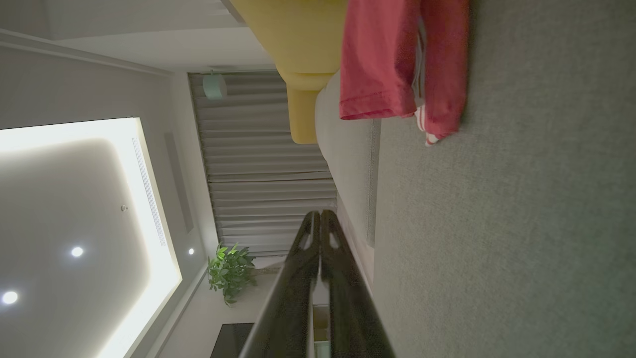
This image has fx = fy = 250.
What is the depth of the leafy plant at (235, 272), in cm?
335.8
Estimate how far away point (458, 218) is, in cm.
17.6
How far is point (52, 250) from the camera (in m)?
1.838
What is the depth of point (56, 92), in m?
1.767
